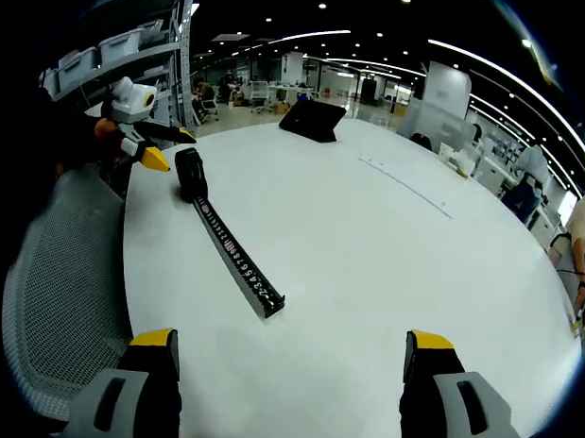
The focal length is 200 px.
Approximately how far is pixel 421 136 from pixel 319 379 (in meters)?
1.155

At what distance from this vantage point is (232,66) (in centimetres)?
415.1

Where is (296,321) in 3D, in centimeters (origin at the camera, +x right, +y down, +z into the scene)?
(0.4, 10.5, 18.6)

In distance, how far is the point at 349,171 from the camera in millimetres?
446

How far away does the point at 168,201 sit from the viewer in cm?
33.0

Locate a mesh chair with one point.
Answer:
(54, 278)

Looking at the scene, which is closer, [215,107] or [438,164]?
[438,164]

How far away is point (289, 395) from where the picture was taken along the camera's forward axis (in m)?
0.127

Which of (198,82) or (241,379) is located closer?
(241,379)

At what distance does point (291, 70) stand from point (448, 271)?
20.142 ft

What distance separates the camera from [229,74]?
422.0 cm

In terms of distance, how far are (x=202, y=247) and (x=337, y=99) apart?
5.921 m

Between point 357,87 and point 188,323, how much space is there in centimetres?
635.7

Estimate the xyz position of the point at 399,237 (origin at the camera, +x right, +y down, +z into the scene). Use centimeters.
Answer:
(17.2, 2.7, 29.0)

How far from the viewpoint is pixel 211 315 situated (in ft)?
0.598

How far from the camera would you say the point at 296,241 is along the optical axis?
27.1 centimetres

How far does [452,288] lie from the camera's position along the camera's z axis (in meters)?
0.216

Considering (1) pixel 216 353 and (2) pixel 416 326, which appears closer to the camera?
(1) pixel 216 353
